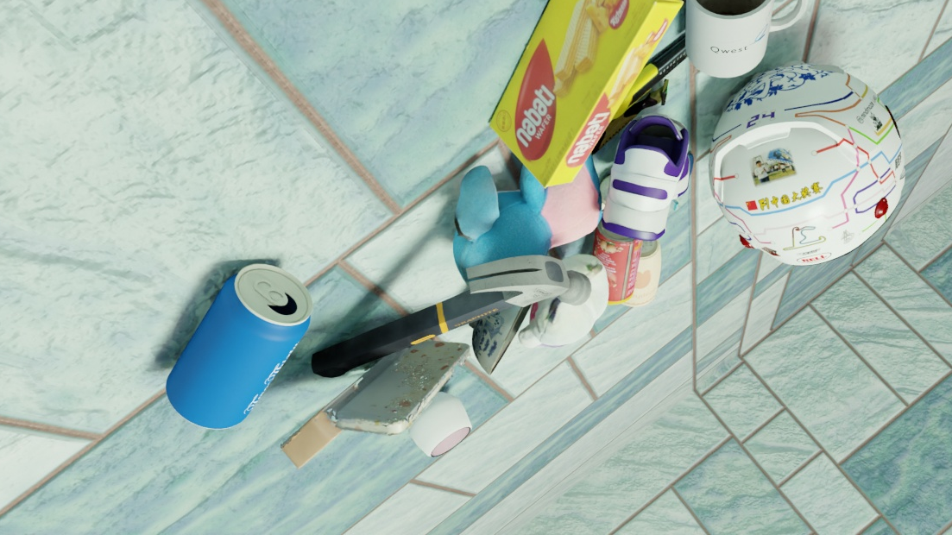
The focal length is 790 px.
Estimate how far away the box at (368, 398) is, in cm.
88.1
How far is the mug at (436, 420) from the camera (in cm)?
120.4
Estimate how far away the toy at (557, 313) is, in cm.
106.6
